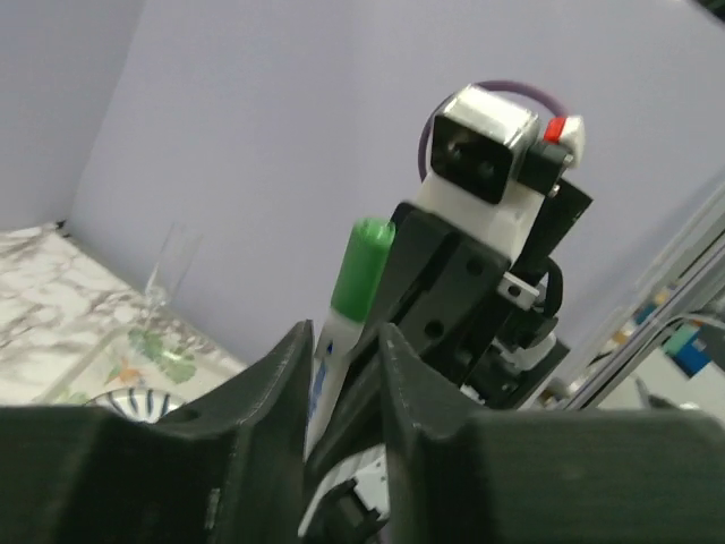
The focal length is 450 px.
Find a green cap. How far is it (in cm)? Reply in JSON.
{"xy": [374, 235], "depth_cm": 11.9}
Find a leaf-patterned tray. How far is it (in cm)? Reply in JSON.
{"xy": [134, 357], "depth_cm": 73.7}
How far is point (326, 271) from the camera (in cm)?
86.1
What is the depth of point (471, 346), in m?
0.219
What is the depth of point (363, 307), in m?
0.129
